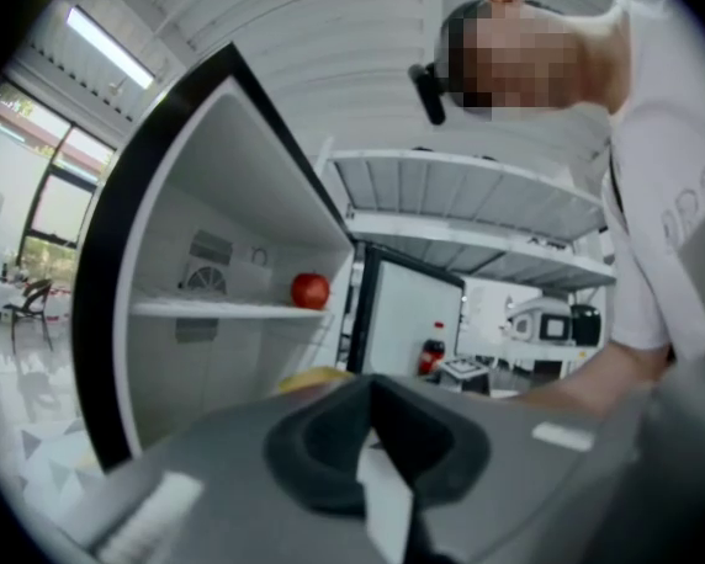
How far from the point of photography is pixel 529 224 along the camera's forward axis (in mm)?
964

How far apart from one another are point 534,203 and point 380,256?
1.121 m

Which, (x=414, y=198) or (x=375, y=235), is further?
(x=414, y=198)

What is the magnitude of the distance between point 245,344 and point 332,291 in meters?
0.236

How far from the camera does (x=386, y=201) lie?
4.014 feet

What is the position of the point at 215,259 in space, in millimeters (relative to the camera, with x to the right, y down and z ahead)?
(-249, -41, 298)

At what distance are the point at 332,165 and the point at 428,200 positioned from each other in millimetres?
634

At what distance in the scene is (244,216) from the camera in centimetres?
29.3

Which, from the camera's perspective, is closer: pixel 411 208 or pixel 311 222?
pixel 311 222

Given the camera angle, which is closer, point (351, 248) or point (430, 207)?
point (351, 248)

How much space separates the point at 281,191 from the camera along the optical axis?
0.214 meters

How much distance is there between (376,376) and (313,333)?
0.322m

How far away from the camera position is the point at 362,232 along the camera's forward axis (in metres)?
0.741

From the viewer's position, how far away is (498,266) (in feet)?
2.746

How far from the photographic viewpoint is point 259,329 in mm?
426

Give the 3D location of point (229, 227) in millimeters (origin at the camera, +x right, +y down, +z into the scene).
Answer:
(-234, -103, 316)

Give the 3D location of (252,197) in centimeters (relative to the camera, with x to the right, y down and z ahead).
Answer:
(-14.1, -11.7, 23.2)

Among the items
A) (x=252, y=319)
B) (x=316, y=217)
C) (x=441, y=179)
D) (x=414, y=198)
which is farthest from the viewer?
(x=414, y=198)

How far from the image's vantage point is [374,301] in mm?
411

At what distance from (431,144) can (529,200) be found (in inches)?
37.12

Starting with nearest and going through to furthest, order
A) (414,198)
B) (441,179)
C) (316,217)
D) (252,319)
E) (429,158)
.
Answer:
(316,217), (252,319), (429,158), (441,179), (414,198)

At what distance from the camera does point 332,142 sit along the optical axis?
0.872 m

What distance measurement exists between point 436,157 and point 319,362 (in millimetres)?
949
